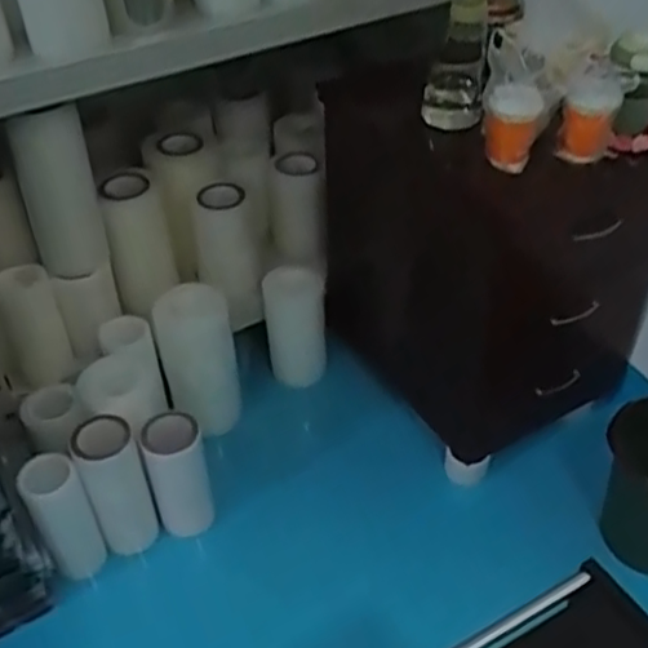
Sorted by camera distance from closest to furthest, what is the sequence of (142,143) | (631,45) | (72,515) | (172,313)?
(631,45) < (72,515) < (172,313) < (142,143)

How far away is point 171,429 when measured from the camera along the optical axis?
56.05 inches

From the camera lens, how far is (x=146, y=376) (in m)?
1.518

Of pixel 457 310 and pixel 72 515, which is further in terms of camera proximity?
pixel 457 310

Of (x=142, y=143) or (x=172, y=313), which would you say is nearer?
(x=172, y=313)

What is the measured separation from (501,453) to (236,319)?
0.724 meters

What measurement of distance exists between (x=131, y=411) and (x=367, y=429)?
0.543 m

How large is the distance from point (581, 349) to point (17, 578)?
3.723 ft

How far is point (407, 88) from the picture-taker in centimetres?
152.2

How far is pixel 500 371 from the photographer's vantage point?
1.612m

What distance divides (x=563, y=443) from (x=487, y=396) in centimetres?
26.7

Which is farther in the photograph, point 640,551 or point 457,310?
point 457,310

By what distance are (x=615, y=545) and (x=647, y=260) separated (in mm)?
556

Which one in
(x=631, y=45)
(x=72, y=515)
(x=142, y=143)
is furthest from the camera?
(x=142, y=143)

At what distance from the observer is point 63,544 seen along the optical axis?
1.447 metres

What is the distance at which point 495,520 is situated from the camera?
180.1 centimetres

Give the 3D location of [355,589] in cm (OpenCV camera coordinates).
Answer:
(7.0, 58.4, 171.2)

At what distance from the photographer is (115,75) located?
4.425 ft

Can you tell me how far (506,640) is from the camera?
0.550m

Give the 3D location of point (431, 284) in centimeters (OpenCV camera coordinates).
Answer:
(23.0, -8.3, 168.0)

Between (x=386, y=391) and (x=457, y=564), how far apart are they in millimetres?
422

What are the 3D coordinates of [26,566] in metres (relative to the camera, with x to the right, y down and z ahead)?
(-0.502, 0.409, 1.315)

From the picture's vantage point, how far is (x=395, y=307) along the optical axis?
5.745 ft
